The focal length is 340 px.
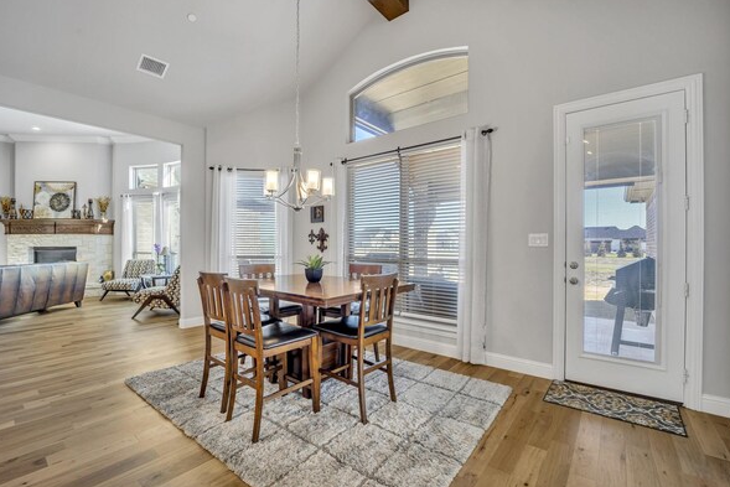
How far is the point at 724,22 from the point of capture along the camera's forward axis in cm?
225

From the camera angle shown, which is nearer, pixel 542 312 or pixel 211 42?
pixel 542 312

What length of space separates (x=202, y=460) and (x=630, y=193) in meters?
3.36

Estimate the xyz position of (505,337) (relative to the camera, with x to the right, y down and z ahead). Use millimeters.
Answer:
(1314, 885, 3153)

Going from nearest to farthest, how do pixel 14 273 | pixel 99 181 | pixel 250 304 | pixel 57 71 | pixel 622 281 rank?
pixel 250 304, pixel 622 281, pixel 57 71, pixel 14 273, pixel 99 181

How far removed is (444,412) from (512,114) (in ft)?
8.57

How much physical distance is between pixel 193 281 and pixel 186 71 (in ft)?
8.76

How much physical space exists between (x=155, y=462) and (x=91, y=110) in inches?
157

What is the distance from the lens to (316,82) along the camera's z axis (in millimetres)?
4885

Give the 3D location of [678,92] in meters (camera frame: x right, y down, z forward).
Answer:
(2.22, -1.07, 2.39)

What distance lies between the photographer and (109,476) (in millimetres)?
1705

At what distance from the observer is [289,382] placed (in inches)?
104

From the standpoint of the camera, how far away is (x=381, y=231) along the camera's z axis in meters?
4.20

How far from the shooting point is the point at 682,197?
7.76 feet

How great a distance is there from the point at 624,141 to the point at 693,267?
1.03 metres

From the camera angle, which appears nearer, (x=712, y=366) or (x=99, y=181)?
(x=712, y=366)

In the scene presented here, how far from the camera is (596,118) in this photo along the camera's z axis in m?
2.71

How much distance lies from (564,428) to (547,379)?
79 centimetres

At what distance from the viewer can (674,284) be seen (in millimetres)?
2398

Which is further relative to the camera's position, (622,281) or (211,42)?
(211,42)

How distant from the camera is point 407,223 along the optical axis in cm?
396

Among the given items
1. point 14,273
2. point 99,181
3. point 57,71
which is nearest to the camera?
point 57,71

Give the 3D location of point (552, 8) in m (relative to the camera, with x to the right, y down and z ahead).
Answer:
(1.61, -2.02, 2.93)
